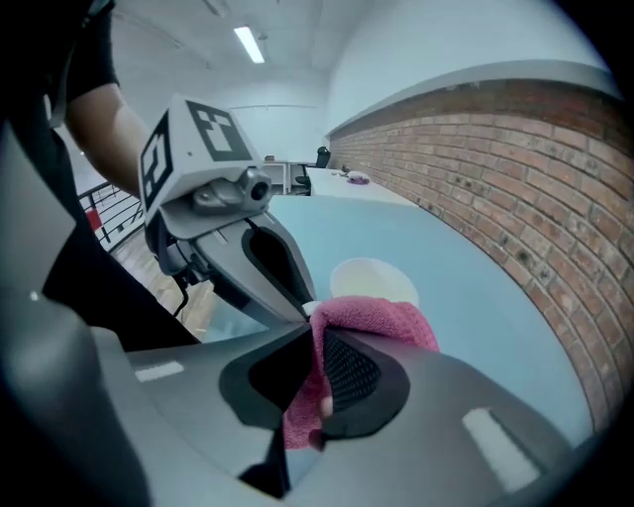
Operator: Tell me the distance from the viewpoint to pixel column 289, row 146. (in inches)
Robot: Depth: 130.4 inches.
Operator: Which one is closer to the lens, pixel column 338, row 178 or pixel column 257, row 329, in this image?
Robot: Pixel column 257, row 329, I think.
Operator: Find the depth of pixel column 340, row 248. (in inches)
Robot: Around 13.2 inches.
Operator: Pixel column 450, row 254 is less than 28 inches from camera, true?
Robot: yes
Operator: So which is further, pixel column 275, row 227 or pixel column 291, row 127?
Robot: Pixel column 291, row 127 sits farther back.
